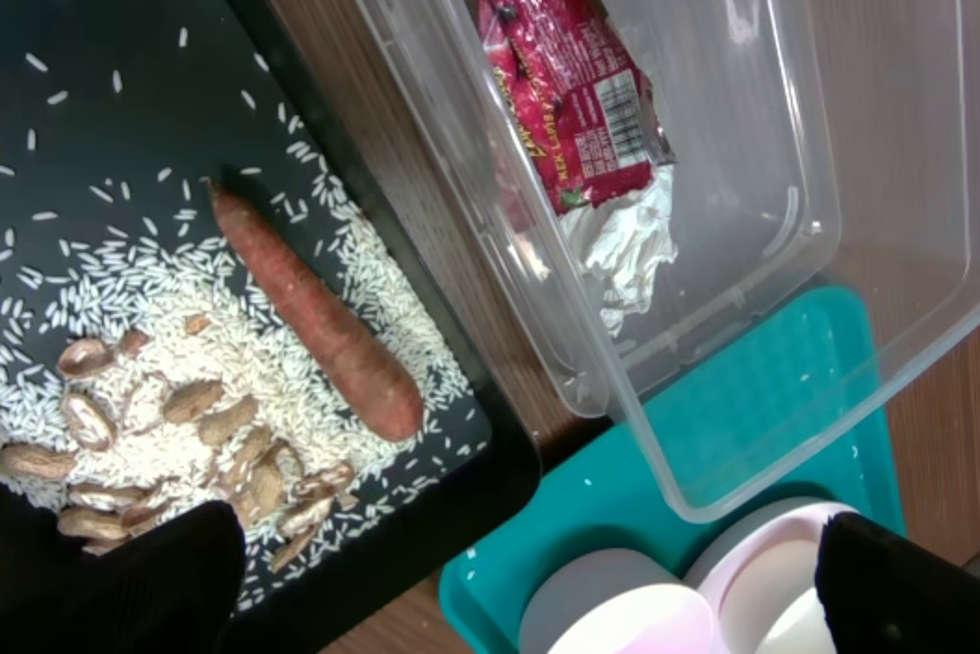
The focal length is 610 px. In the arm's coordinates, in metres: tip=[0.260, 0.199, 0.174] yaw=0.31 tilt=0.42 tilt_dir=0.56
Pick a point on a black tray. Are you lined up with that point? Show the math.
Black tray: pixel (8, 554)
Spot straight below the gripper: (359, 260)
Gap right in the picture ≈ -0.141 m
Gap up in the picture ≈ -0.100 m
Picture right, in the arm's axes = (cos(yaw), sin(yaw)) = (cos(0.31), sin(0.31)) = (0.952, 0.305)
Picture up, in the arm's axes = (-sin(yaw), cos(yaw)) = (-0.305, 0.952)
Move = gap right × picture right + gap up × picture up = -0.141 × (0.952, 0.305) + (-0.100) × (-0.305, 0.952) = (-0.104, -0.138) m
New position = tip + move = (0.260, 0.199) + (-0.104, -0.138) = (0.156, 0.061) m
Length of the move = √((-0.104)² + (-0.138)²) = 0.173 m
Lined up (within 0.02 m)? 0.173 ≥ 0.02, so no
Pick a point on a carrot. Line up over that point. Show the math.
Carrot: pixel (364, 368)
Spot straight below the gripper: (359, 260)
Gap right in the picture ≈ -0.005 m
Gap up in the picture ≈ -0.038 m
Picture right, in the arm's axes = (cos(yaw), sin(yaw)) = (cos(0.31), sin(0.31)) = (0.952, 0.305)
Picture up, in the arm's axes = (-sin(yaw), cos(yaw)) = (-0.305, 0.952)
Move = gap right × picture right + gap up × picture up = -0.005 × (0.952, 0.305) + (-0.038) × (-0.305, 0.952) = (0.007, -0.038) m
New position = tip + move = (0.260, 0.199) + (0.007, -0.038) = (0.267, 0.161) m
Length of the move = √(0.007² + (-0.038)²) = 0.039 m
Already lined up (within 0.02 m)? 0.039 ≥ 0.02, so no
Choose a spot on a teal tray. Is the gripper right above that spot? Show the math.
Teal tray: pixel (598, 508)
Spot straight below the gripper: (359, 260)
Gap right in the picture ≈ 0.124 m
Gap up in the picture ≈ -0.161 m
Picture right, in the arm's axes = (cos(yaw), sin(yaw)) = (cos(0.31), sin(0.31)) = (0.952, 0.305)
Picture up, in the arm's axes = (-sin(yaw), cos(yaw)) = (-0.305, 0.952)
Move = gap right × picture right + gap up × picture up = 0.124 × (0.952, 0.305) + (-0.161) × (-0.305, 0.952) = (0.167, -0.115) m
New position = tip + move = (0.260, 0.199) + (0.167, -0.115) = (0.427, 0.084) m
Length of the move = √(0.167² + (-0.115)²) = 0.203 m
Lined up (within 0.02 m)? 0.203 ≥ 0.02, so no
